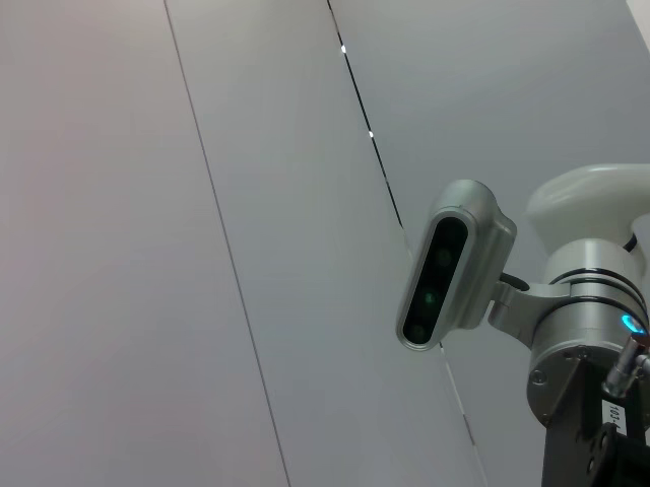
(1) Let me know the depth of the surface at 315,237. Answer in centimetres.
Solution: Close to 78 centimetres.
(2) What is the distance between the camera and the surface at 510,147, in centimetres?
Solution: About 92 centimetres.
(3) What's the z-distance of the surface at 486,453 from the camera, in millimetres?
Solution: The camera is 951 millimetres from the surface at 486,453.
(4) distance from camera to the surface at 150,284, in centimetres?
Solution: The camera is 54 centimetres from the surface at 150,284.
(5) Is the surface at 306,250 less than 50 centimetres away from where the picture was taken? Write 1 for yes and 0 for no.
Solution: 0
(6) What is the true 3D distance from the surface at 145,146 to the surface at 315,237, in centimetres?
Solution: Looks like 26 centimetres.
